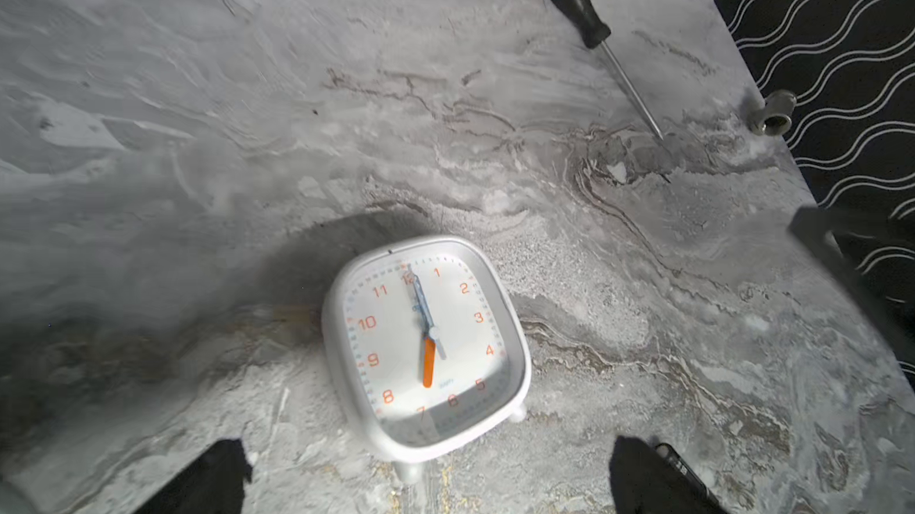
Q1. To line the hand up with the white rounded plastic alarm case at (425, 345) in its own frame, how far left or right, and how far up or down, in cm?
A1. Left 0.3 cm, down 3.6 cm

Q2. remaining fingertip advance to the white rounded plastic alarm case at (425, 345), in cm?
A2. Approximately 8.3 cm

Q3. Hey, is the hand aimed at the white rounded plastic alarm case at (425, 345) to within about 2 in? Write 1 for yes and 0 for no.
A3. 1

